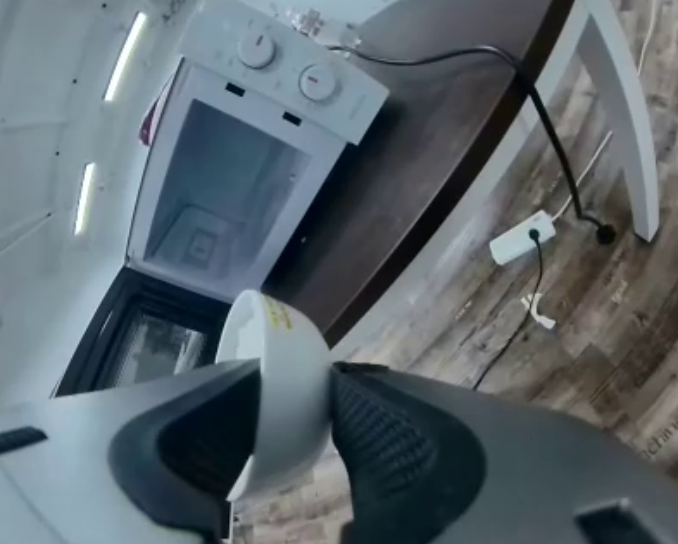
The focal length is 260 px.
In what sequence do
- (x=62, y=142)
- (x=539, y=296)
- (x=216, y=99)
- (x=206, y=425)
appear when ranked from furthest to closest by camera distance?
1. (x=62, y=142)
2. (x=539, y=296)
3. (x=216, y=99)
4. (x=206, y=425)

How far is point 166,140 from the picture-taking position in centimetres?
25.8

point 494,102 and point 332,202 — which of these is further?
point 332,202

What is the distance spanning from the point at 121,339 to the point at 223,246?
31.7 centimetres

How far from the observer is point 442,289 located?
3.422 feet

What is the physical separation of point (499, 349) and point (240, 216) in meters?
0.876

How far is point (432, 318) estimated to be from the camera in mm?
1044

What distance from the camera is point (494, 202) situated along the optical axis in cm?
93.5

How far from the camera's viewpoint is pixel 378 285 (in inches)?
9.30

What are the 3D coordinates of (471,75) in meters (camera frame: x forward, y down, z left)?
(0.179, -0.164, -0.122)

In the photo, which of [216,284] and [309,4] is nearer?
[216,284]

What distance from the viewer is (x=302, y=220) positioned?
39.0 centimetres

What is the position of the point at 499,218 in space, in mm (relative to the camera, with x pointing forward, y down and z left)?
(905, -182, -605)

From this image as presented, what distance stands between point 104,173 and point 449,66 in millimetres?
5207

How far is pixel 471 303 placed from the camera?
91.9 cm

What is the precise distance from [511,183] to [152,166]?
1.113 m

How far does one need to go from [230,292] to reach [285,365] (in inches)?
14.58

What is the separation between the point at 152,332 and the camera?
13.09 inches

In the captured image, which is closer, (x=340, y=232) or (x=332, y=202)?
(x=340, y=232)

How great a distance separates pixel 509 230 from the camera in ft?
2.717

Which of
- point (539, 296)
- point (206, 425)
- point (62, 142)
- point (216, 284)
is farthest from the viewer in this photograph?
point (62, 142)

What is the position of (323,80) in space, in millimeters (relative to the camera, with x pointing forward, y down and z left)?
(226, -198, 11)

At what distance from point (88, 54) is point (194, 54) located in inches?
158.88
